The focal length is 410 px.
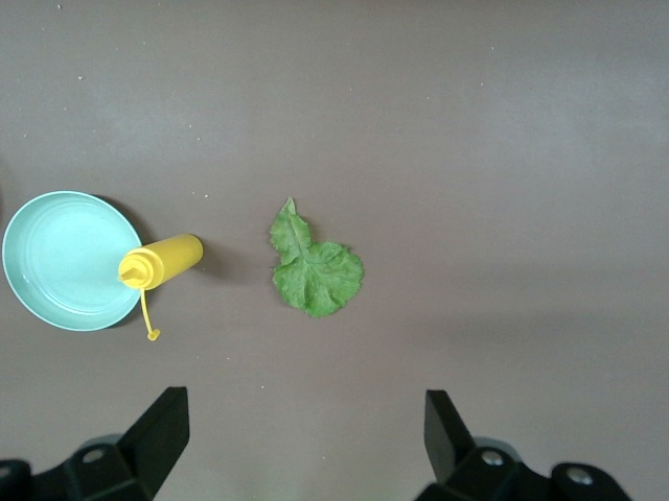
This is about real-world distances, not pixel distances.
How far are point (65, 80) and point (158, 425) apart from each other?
1.928 ft

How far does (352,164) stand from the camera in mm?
551

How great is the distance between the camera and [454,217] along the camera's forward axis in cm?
56.2

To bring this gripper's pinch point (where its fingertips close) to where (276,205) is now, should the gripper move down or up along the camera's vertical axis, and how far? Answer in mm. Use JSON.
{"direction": "up", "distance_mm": 125}

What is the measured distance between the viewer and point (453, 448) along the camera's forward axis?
11.3 cm

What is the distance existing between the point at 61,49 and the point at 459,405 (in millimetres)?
749

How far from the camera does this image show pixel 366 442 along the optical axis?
2.052 feet

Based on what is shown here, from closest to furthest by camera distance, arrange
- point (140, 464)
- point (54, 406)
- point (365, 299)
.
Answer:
point (140, 464), point (365, 299), point (54, 406)

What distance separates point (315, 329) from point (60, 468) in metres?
0.50

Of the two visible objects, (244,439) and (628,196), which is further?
(244,439)

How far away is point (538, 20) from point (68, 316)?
0.76 meters

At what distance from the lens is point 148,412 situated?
0.13 m

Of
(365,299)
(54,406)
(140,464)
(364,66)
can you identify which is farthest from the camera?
(54,406)

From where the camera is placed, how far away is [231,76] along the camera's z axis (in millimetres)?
532

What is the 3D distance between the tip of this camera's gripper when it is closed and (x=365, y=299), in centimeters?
42.4

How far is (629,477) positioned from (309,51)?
2.615 feet

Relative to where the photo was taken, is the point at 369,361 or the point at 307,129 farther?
the point at 369,361

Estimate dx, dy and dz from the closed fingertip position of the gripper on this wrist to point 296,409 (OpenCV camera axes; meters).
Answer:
(-0.052, 0.181, 0.454)

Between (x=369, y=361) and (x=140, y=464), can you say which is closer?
(x=140, y=464)

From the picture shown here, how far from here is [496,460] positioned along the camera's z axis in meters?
0.10

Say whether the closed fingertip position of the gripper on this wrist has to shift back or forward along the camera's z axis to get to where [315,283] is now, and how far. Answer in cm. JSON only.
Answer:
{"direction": "forward", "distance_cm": 40.7}

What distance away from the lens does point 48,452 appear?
63.7 cm

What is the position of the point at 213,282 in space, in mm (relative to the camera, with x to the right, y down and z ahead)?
(-178, 43, 583)

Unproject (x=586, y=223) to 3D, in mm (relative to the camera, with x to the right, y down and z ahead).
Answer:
(349, -40, 561)

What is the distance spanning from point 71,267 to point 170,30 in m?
0.36

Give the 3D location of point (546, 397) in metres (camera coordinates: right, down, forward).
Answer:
(0.316, 0.220, 0.607)

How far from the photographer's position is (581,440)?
620mm
